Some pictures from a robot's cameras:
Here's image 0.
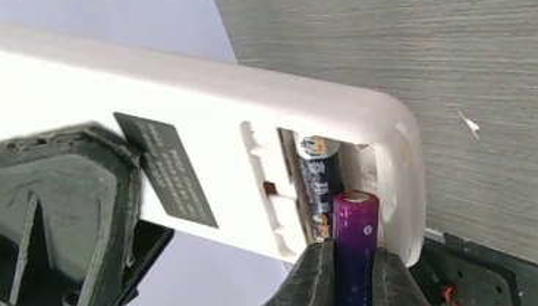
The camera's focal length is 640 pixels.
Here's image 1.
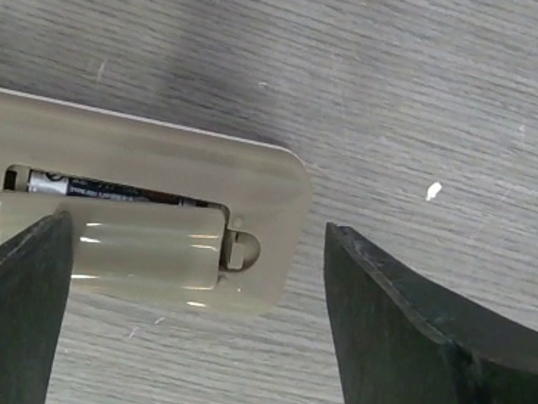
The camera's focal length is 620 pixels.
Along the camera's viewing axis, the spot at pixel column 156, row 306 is 7.5 inches out.
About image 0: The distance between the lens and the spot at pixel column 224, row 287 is 31.1 inches.
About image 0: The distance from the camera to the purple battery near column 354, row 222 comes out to 5.1 inches.
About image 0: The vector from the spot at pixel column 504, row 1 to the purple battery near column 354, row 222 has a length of 9.8 inches.
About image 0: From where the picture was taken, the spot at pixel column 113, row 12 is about 26.8 inches away.
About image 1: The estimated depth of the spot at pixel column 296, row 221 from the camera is 6.4 inches.
